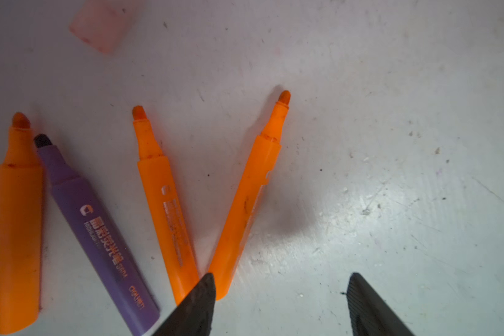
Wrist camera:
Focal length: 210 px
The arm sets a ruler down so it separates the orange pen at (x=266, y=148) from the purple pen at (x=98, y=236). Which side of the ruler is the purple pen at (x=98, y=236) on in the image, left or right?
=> Left.
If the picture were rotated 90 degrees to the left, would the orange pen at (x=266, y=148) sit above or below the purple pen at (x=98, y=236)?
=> Above.
